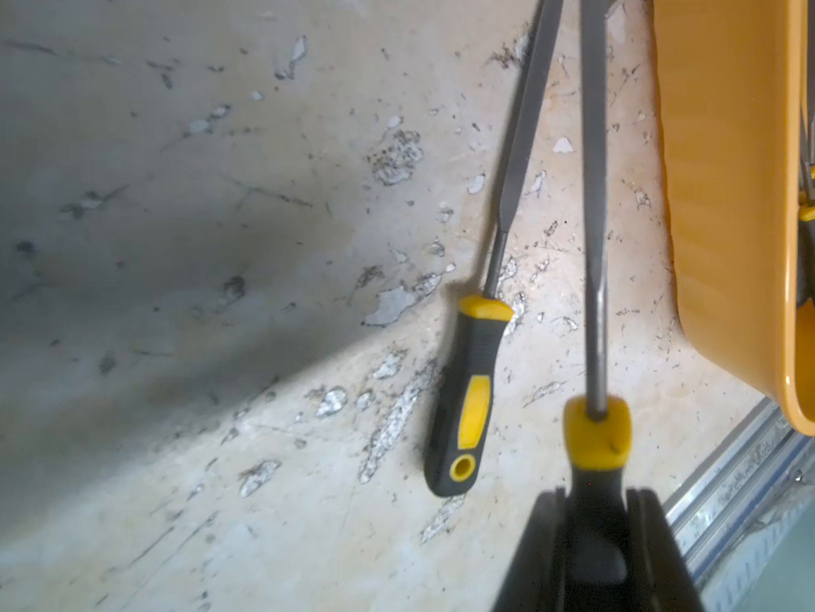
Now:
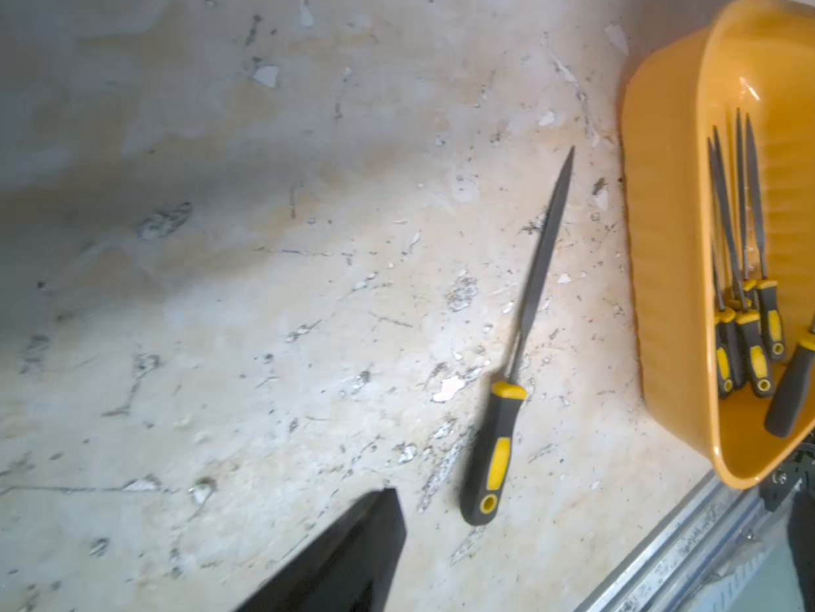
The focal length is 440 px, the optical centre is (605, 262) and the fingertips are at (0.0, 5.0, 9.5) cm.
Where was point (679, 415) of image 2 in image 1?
[730, 338]
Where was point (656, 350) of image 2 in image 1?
[699, 251]
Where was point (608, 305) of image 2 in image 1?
[629, 190]
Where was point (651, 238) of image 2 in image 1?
[694, 79]
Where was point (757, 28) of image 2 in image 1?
out of view
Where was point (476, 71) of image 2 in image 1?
out of view
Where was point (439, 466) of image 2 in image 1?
[387, 418]
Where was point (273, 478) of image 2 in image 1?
[85, 447]
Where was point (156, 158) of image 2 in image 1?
out of view
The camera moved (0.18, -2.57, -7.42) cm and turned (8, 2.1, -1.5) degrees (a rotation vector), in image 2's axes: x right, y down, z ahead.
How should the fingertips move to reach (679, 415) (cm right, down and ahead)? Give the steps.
Same point in image 1: (730, 338)
Lens distortion: small
Corrected for the turn = (730, 338) rotated by (-8, -2.1, 1.5) degrees = (714, 405)
Parallax in x = 714 - 679 = 35 px
Pixels from centre = 714 - 605 = 109 px
Depth = (focal length · move right - pixels from centre · move ahead) / parallax = (440 · 0.18 - 109 · (-7.42)) / 35 = (79.2 - (-808.78)) / 35 = 887.98 / 35 = 25.4 cm
Right of the camera ≈ 4.2 cm
Down from the camera ≈ 8.3 cm
Offset = (right, down, depth) - fingertips = (4.2, 8.3, 25.4) - (0.0, 5.0, 9.5) = (4.2, 3.3, 15.9) cm
If I closed now, would that point be between the fingertips? no
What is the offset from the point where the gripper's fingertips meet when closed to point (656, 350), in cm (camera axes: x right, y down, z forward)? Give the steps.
Same point in image 1: (699, 251)
Lens distortion: small, but non-square pixels can throw off triangulation
Estimated depth ≈ 25.4 cm
Right of the camera ≈ 2.9 cm
Down from the camera ≈ 4.8 cm
Offset = (right, down, depth) - fingertips = (2.9, 4.8, 25.4) - (0.0, 5.0, 9.5) = (2.9, -0.2, 15.9) cm
If I closed now, would that point be between the fingertips? no
